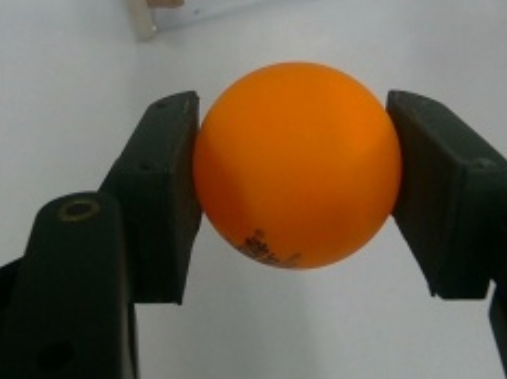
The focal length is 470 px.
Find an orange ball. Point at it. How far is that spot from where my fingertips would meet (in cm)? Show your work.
Where the fingertips would meet: pixel (296, 167), depth ~ 11.2 cm
Orange ball: pixel (295, 154), depth ~ 8.7 cm
Forward = object depth - fingertip depth = 8.7 - 11.2 = -2.5 cm
Right of the fingertips ~ -0.2 cm
Down from the fingertips ~ -0.4 cm
Straight-line distance = sqrt(forward**2 + right**2 + down**2) = sqrt((-2.5)**2 + (-0.2)**2 + (-0.4)**2) = 2.5 cm
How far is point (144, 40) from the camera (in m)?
0.256
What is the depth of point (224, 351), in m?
0.236
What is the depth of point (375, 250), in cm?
23.6
